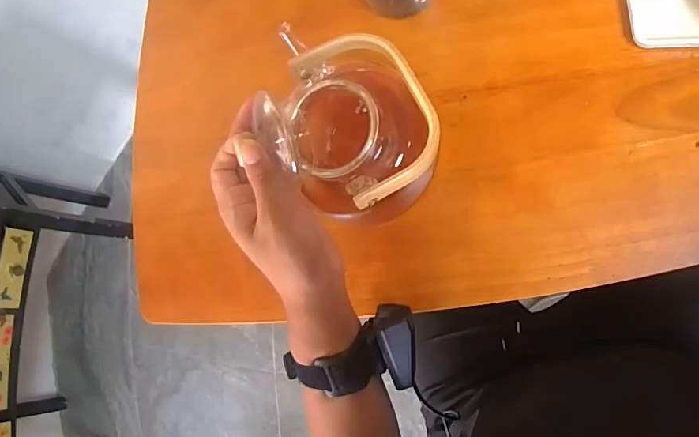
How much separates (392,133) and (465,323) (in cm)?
31.3

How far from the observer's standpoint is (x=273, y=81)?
502 millimetres

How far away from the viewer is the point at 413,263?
43.0 cm

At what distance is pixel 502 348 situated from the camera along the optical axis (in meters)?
0.55

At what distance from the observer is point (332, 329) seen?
352mm

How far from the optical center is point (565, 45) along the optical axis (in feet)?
1.26

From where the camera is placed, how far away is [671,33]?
339mm

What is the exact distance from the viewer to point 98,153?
5.136 ft

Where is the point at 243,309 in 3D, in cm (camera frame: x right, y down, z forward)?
(-11.5, 9.7, 50.3)

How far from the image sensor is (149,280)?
0.55 metres

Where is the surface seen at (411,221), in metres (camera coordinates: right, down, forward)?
(0.054, 0.003, 0.431)

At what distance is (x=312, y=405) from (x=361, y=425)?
4.2 cm

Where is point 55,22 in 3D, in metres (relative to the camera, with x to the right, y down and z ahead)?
(-0.843, -0.479, 1.081)

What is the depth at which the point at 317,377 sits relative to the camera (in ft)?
1.17
